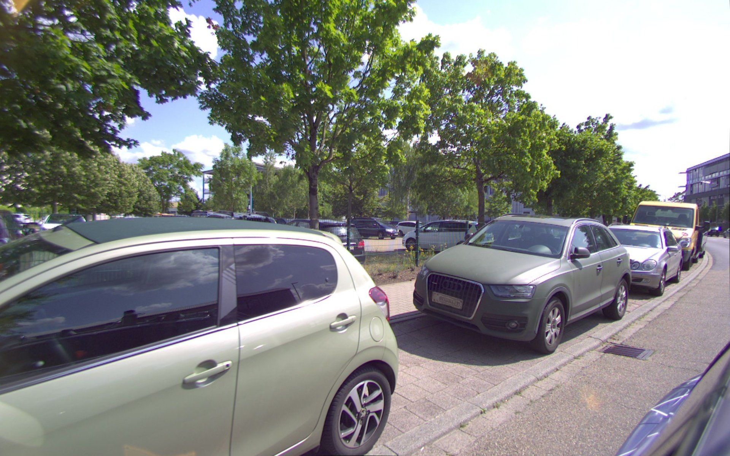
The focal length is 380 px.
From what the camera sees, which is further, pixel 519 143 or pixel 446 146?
pixel 446 146

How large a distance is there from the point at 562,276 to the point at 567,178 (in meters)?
18.7

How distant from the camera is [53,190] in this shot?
19.2 m

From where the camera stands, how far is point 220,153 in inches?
827

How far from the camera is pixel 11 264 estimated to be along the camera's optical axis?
1.52 metres

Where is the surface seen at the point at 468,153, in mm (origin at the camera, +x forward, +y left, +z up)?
(13747, -3964, 2465)

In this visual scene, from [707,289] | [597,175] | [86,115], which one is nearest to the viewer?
[86,115]

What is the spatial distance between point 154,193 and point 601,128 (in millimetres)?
63217

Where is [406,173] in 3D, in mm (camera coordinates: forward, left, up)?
(38632, -4744, 4905)

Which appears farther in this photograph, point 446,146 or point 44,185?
point 44,185

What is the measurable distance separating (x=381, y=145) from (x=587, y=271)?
16.7ft

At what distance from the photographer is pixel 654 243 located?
10665mm

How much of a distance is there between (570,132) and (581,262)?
18569mm

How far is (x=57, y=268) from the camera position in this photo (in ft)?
4.70

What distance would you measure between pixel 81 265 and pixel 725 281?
565 inches

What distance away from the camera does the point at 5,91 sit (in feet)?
16.1

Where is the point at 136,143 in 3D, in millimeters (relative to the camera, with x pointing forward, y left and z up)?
(8399, 4985, 1722)

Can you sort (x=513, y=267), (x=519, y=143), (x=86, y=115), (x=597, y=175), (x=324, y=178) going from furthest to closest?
(x=597, y=175), (x=324, y=178), (x=519, y=143), (x=86, y=115), (x=513, y=267)

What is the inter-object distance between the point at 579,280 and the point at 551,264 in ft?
1.95

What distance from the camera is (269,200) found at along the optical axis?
1860 inches

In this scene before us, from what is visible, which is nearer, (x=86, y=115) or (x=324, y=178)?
(x=86, y=115)

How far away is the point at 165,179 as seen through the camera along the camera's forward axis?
224ft

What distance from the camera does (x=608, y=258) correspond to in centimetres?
551
